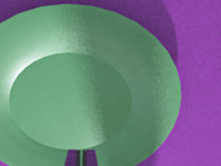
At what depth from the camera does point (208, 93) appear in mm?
235

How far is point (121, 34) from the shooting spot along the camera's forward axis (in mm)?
179

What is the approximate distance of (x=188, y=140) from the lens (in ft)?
0.89

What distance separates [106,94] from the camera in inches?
8.56

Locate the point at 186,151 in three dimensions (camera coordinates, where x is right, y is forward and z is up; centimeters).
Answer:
(8.8, 28.0, -7.9)

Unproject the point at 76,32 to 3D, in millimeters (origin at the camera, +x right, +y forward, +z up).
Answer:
(-24, 176, 36)

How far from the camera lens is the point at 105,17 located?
0.17 meters

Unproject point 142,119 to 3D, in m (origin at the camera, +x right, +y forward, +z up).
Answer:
(0.029, 0.232, -0.034)

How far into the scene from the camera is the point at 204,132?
266mm

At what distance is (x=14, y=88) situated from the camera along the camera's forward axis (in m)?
0.20

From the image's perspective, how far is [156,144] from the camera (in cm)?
24.4

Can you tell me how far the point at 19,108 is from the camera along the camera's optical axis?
0.22 meters
